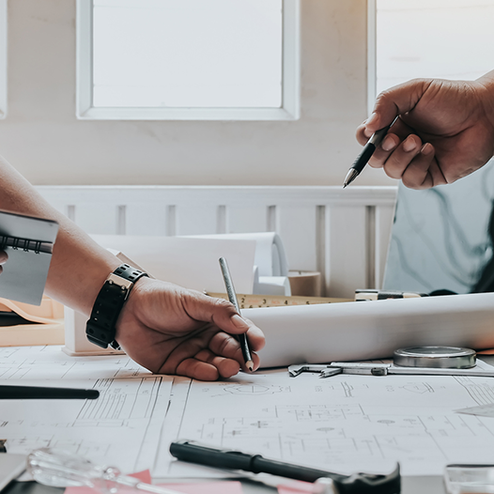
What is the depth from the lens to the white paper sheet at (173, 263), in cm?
112.1
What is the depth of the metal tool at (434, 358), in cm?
81.2
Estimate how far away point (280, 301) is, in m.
1.06
